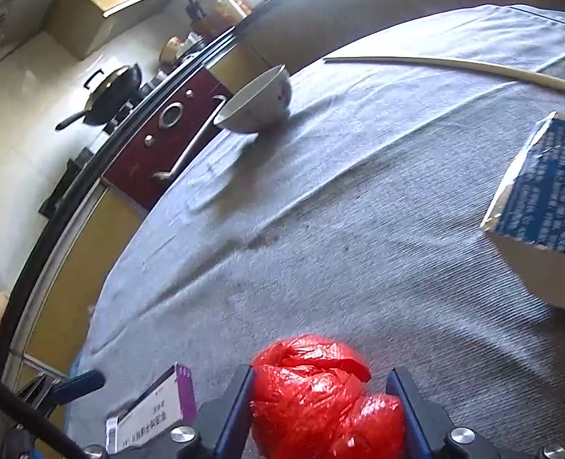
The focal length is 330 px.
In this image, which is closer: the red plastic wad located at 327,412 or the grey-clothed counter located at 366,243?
the red plastic wad
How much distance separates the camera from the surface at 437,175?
17.6 cm
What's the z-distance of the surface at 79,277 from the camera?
58.2 cm
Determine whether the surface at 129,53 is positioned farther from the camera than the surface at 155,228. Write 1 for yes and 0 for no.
1
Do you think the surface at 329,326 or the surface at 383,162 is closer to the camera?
the surface at 329,326
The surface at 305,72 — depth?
51.3 cm
